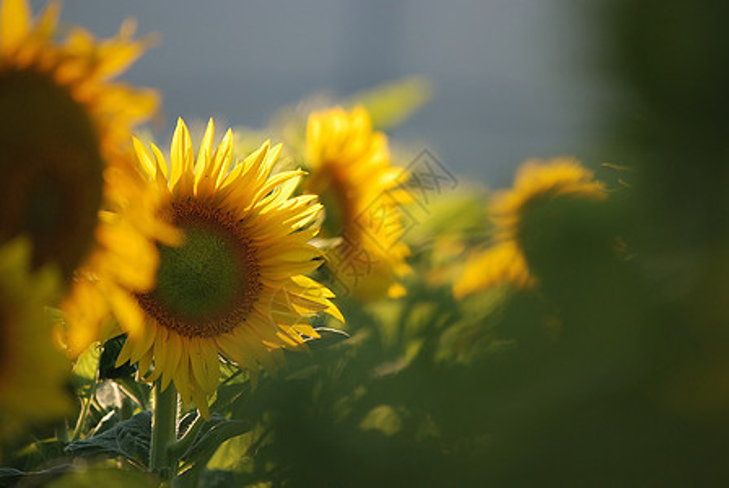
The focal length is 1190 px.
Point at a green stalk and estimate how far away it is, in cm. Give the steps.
Location: (163, 431)
Endpoints: (163, 479), (170, 384)
Apparent size = √((170 − 163)² + (479 − 384)²) = 95 px
Physical size ≈ 6.5 cm
Distance = focal length × physical size / apparent size = 1190 × 6.5 / 95 = 81.4 cm
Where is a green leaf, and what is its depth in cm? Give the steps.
Location: (119, 440)
Endpoints: (65, 451), (150, 433)
Apparent size = √((150 − 65)² + (451 − 433)²) = 87 px
Physical size ≈ 6.0 cm
Distance = focal length × physical size / apparent size = 1190 × 6.0 / 87 = 82.1 cm
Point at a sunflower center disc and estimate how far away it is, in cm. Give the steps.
Location: (204, 275)
Endpoints: (191, 335), (217, 210)
Apparent size = √((217 − 191)² + (335 − 210)²) = 128 px
Physical size ≈ 9.0 cm
Distance = focal length × physical size / apparent size = 1190 × 9.0 / 128 = 83.7 cm
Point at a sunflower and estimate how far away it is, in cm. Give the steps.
Location: (225, 267)
Endpoints: (209, 413), (231, 134)
Apparent size = √((231 − 209)² + (413 − 134)²) = 280 px
Physical size ≈ 19.6 cm
Distance = focal length × physical size / apparent size = 1190 × 19.6 / 280 = 83.3 cm
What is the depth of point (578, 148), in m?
0.461
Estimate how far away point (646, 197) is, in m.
0.444
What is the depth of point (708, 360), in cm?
42.5
